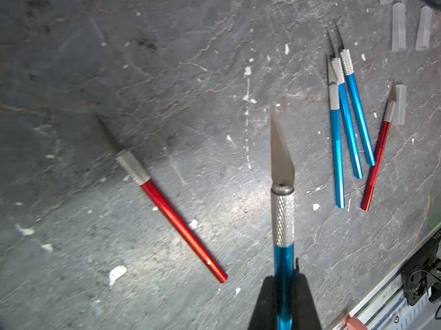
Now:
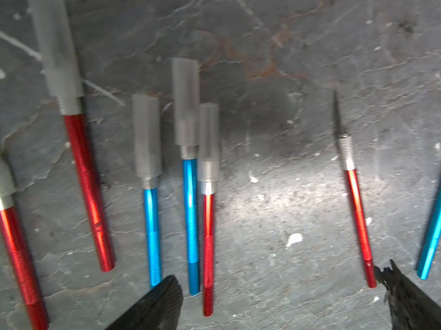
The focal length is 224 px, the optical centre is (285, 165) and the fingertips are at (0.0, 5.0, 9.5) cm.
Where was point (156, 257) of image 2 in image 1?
out of view
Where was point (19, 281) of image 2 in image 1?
out of view
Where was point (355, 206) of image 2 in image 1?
[169, 216]
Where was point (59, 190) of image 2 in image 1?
out of view
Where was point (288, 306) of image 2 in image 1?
out of view
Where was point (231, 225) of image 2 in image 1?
[17, 294]
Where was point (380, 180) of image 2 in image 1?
[188, 183]
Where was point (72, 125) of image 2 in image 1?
out of view
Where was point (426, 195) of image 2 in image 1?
[239, 181]
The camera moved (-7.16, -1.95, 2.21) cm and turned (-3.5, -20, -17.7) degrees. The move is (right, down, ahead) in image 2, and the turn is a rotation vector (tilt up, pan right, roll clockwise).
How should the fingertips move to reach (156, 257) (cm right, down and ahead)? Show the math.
Match in image 1: out of view, so can't triangulate
Estimated depth ~ 14.3 cm
Right of the camera ~ -8.2 cm
Down from the camera ~ 5.5 cm
From the fingertips = (right, down, depth) - fingertips = (-8.2, 5.5, 14.3) - (0.0, 5.0, 9.5) = (-8.2, 0.5, 4.8) cm
Between the fingers? no
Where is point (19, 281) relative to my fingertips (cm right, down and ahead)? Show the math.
Match in image 1: out of view, so can't triangulate
Estimated depth ~ 13.8 cm
Right of the camera ~ -16.4 cm
Down from the camera ~ 6.8 cm
From the fingertips = (right, down, depth) - fingertips = (-16.4, 6.8, 13.8) - (0.0, 5.0, 9.5) = (-16.4, 1.8, 4.3) cm
Between the fingers? no
